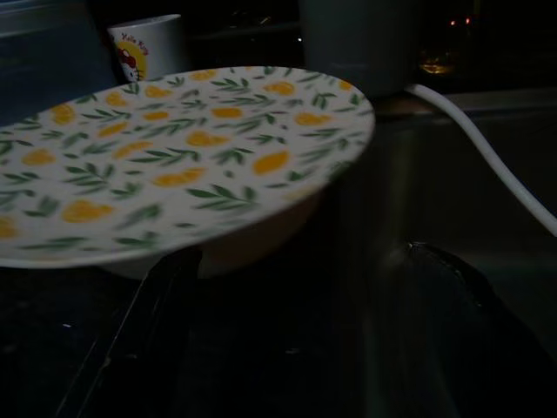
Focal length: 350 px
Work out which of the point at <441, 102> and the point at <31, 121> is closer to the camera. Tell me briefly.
Looks like the point at <31, 121>.
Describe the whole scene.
The scene is very dark, with a pale plate printed with green leaves and yellow-orange shapes on the left. A light cup with a cartoon picture stands behind it, and a white cable-like item curves down on the right. Two dark gripper fingers reach in from the bottom.
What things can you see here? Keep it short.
Patterned plate, cup, white cable, gripper fingers, dark containers
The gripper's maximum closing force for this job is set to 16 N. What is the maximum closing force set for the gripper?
The maximum closing force is set to 16 N.
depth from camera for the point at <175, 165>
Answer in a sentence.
I'd estimate 17.9 centimeters.
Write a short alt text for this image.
A white plate with yellow and green decoration appears near a robot gripper in a dimly lit space.
